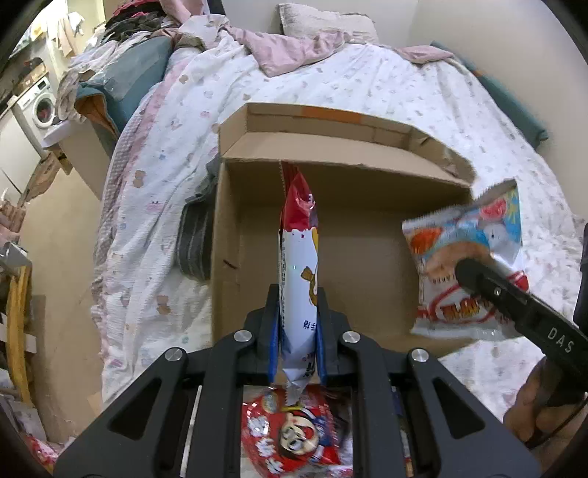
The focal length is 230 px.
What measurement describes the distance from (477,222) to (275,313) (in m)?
0.142

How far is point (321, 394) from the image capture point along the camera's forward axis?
0.169m

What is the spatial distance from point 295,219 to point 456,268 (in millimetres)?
123

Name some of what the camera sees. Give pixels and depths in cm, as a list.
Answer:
- bed [386, 88]: 52.8 cm
- slim red-and-white snack packet [298, 257]: 8.7 cm
- dark striped cloth [193, 242]: 25.0 cm
- open cardboard box [352, 235]: 28.3 cm

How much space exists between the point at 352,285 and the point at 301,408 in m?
0.156

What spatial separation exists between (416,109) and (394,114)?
106 millimetres

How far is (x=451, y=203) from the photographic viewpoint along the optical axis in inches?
9.90

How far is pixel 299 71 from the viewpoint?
0.544 meters

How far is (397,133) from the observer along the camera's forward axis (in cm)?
33.7

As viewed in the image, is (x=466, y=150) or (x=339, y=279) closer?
(x=339, y=279)

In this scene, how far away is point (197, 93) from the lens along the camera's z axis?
0.369m

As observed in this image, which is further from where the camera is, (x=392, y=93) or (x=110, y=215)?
(x=392, y=93)

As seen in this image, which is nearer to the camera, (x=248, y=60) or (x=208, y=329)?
(x=208, y=329)

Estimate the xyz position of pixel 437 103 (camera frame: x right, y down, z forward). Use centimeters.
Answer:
(49.4, -46.3, 57.3)

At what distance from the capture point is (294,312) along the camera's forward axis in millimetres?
85

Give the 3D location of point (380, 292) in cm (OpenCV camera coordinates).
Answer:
(10.6, 7.0, 26.5)

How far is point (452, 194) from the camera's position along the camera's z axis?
0.750 ft

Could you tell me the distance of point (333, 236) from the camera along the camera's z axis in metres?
0.280
